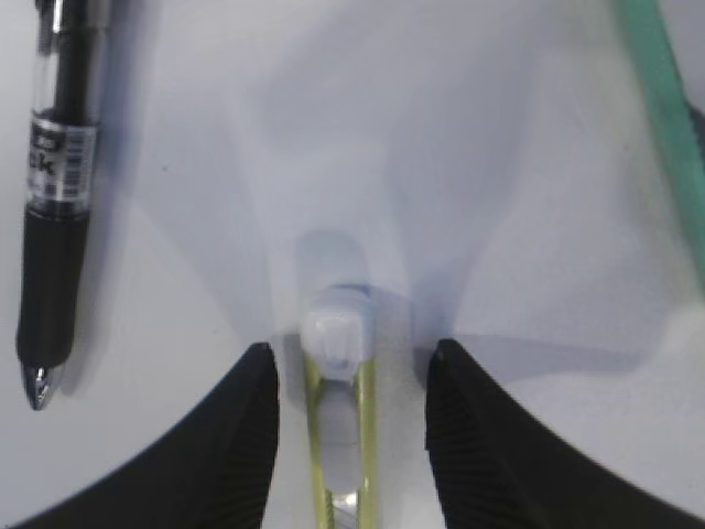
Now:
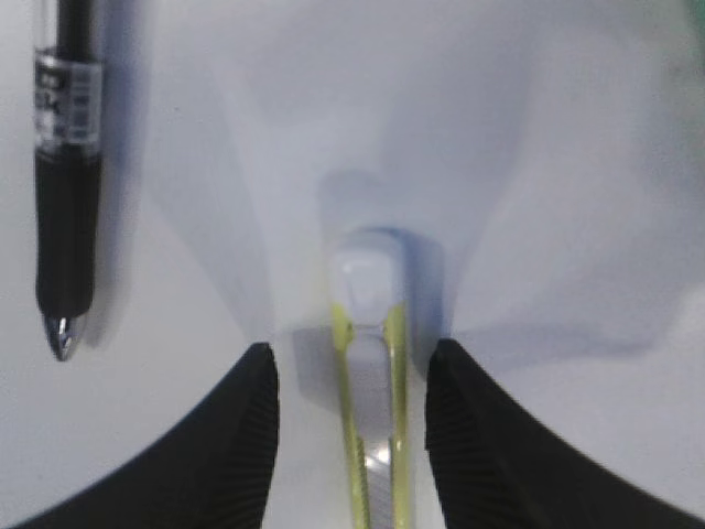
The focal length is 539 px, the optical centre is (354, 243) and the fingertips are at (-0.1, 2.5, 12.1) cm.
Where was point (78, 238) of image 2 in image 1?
[62, 290]
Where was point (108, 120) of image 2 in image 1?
[99, 177]
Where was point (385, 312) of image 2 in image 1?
[355, 367]
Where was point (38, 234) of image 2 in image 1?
[22, 286]
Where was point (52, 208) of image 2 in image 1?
[38, 262]
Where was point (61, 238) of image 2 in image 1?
[45, 290]
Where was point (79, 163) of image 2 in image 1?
[68, 219]
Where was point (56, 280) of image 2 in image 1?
[37, 331]
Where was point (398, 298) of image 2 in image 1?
[368, 352]
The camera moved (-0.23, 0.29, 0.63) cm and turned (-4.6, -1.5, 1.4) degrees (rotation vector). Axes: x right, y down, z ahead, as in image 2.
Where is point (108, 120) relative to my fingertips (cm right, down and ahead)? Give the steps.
Match in image 1: (99, 177)
Lens distortion: small
Without the rotation = (99, 177) rotated by (4.6, 1.5, -1.4) degrees = (111, 140)
Parallax in y = 140 - 120 = 20 px
Pixels from centre = 140 - 243 = -103 px
Depth = (focal length × move down - pixels from centre × move ahead) / parallax = (539 × 0.29 - (-103) × 0.63) / 20 = (156.31 - (-64.89)) / 20 = 221.2 / 20 = 11.1 cm
Right of the camera = (x - centre x) × depth / focal length = (108 - 354) × 11.1 / 539 = -5.1 cm
Down from the camera = (y - centre y) × depth / focal length = (120 - 243) × 11.1 / 539 = -2.5 cm
From the fingertips = (right, down, depth) - fingertips = (-5.1, -2.5, 11.1) - (-0.1, 2.5, 12.1) = (-5.0, -5.0, -1.0) cm
Between the fingers? no
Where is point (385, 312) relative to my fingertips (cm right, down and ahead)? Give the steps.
Match in image 1: (355, 367)
Lens distortion: small, but the point shifts too little to triangulate reliably
Depth by eye ≈ 10.7 cm
Right of the camera = (x - centre x) × depth / focal length = (385 - 354) × 10.7 / 539 = 0.6 cm
Down from the camera = (y - centre y) × depth / focal length = (312 - 243) × 10.7 / 539 = 1.4 cm
From the fingertips = (right, down, depth) - fingertips = (0.6, 1.4, 10.7) - (-0.1, 2.5, 12.1) = (0.7, -1.1, -1.4) cm
Between the fingers? maybe
